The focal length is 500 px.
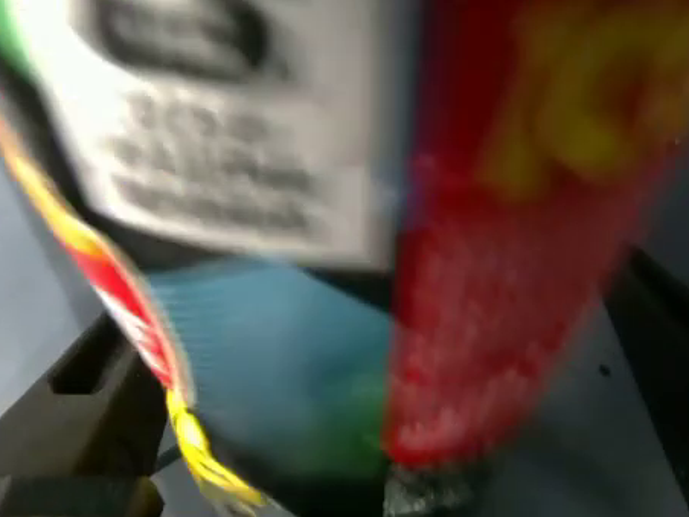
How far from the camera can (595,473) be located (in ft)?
0.62

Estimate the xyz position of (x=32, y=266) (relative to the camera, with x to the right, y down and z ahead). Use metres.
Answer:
(-0.164, 0.004, 0.269)

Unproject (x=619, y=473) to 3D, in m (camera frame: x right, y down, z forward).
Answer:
(0.107, 0.084, 0.187)

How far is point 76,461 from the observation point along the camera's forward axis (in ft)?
0.22

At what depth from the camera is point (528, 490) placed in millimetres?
189

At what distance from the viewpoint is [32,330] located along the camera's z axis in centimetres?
24.0

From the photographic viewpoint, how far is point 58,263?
27.0 centimetres

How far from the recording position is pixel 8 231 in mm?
288

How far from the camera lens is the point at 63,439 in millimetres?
70

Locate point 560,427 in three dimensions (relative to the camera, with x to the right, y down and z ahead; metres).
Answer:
(0.089, 0.070, 0.201)

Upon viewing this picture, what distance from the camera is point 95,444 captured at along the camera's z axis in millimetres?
71

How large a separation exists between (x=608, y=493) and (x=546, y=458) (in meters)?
0.03

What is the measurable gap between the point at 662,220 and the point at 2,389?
264 mm

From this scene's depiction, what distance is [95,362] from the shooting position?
8.4 cm
